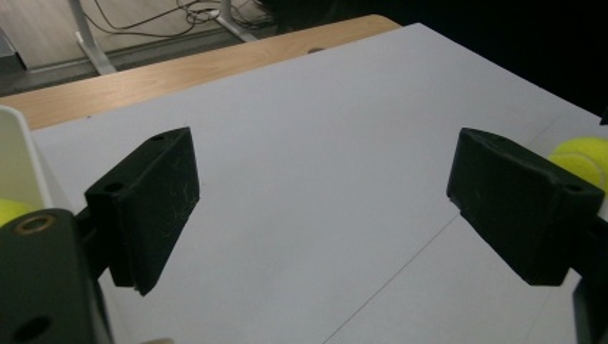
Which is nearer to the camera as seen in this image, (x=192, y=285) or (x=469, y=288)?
(x=192, y=285)

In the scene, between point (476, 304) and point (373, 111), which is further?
point (373, 111)

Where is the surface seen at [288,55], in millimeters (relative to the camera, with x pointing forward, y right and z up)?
(497, -24, 187)

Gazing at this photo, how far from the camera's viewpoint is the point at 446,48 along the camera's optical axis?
57.0 cm

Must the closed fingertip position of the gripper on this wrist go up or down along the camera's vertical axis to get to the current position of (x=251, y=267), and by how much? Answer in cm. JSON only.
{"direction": "down", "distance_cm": 7.5}

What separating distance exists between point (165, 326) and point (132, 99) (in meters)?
0.28

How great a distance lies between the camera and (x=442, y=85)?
1.542 ft

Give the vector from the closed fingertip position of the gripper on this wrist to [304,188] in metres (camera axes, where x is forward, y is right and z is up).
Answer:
(0.180, -0.004, -0.020)

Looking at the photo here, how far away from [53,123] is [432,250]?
392 millimetres

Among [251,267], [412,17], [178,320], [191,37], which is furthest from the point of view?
[191,37]

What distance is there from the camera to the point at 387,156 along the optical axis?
33.7 centimetres

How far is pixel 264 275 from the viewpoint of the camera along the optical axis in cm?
22.6

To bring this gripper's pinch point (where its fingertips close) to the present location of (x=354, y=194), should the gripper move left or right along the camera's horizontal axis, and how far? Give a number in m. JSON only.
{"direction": "right", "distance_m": 0.043}

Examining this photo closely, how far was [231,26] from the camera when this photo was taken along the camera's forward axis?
77.06 inches

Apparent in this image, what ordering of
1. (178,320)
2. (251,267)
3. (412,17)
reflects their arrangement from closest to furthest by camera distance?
(178,320)
(251,267)
(412,17)

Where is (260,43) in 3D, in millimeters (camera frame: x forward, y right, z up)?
(506, -71, 210)

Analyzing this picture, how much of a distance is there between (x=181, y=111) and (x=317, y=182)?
16.6cm

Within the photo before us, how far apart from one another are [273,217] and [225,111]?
146mm

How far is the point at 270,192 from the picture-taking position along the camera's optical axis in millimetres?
278

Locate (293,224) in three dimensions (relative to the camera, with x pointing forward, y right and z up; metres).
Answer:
(0.260, -0.009, -0.043)

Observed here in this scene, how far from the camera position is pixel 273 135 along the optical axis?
0.33 metres

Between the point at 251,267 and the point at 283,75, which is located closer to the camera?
the point at 251,267

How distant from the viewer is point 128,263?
63mm

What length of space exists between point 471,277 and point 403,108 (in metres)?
0.23

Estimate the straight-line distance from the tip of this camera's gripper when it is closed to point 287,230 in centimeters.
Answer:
15.8

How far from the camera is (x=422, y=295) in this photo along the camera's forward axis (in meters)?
0.24

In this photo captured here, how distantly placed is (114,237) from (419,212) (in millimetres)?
274
